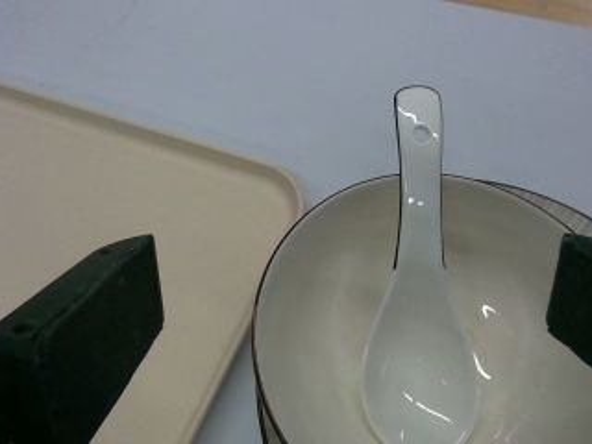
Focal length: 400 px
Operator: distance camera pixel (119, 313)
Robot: 7.5 centimetres.
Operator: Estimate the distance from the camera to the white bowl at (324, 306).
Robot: I'd say 15.2 centimetres.
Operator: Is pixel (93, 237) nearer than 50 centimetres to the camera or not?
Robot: Yes.
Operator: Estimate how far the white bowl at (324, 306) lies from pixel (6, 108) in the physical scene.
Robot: Roughly 27.7 centimetres in a straight line.
